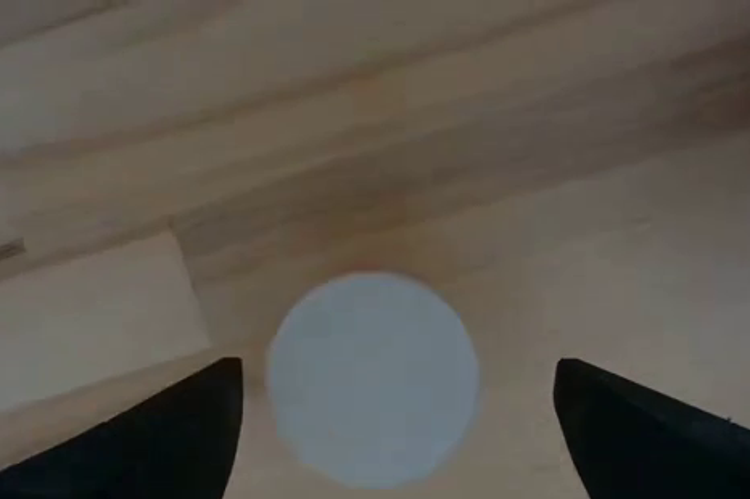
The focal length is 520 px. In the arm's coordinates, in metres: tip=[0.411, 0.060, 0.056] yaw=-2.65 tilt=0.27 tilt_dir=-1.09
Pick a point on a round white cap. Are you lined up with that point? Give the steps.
Round white cap: at (374, 398)
Where the gripper would land: (405, 385)
Error right in the image ≈ -0.007 m
Error up in the image ≈ -0.002 m
Image right, in the arm's axes = (cos(yaw), sin(yaw)) = (cos(-2.65), sin(-2.65)) = (-0.882, -0.472)
Image up, in the arm's axes = (-sin(yaw), cos(yaw)) = (0.472, -0.882)
Move = error right × image right + error up × image up = -0.007 × (-0.882, -0.472) + (-0.002) × (0.472, -0.882) = (0.005, 0.005) m
New position = tip + move = (0.411, 0.060) + (0.005, 0.005) = (0.416, 0.065) m
Distance to move = √(0.005² + 0.005²) = 0.007 m
Lined up (within 0.02 m)? 0.007 < 0.02, so yes
